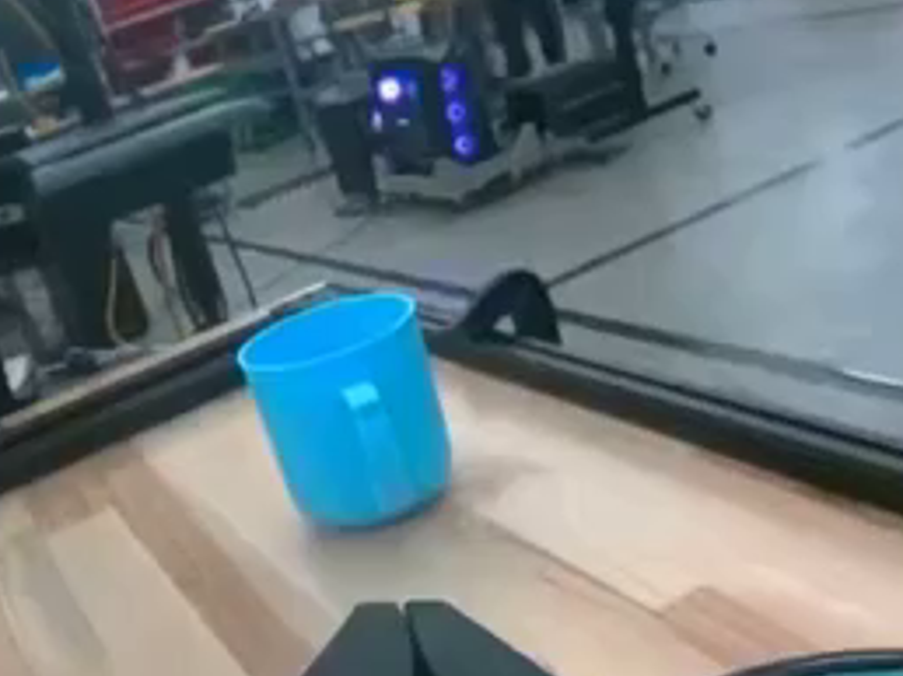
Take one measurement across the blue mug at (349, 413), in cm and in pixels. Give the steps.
True span ≈ 7.9 cm
Edge pixels: (270, 445), (433, 381)
Span in the image = √((433 - 270)² + (445 - 381)²) = 175 px
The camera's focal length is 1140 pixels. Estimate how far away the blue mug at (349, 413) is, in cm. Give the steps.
Distance = focal length × true span / span in the image = 1140 × 7.9 / 175 = 51.5 cm
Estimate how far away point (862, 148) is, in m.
3.711
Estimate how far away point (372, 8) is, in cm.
509.7
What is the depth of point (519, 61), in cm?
491.2
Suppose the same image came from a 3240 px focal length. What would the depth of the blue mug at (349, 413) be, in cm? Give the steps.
Distance = focal length × true span / span in the image = 3240 × 7.9 / 175 = 146.3 cm
